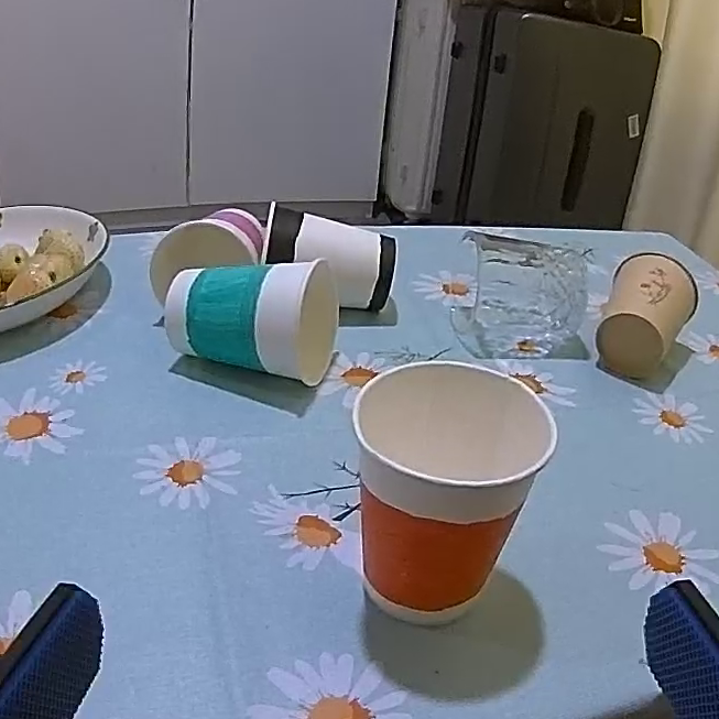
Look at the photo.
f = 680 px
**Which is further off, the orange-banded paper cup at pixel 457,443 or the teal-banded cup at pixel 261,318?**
My answer is the teal-banded cup.

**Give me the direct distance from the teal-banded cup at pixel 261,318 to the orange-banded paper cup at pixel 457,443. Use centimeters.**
15.0 centimeters or so.

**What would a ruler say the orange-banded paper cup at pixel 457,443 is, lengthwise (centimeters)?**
close to 10.4 centimeters

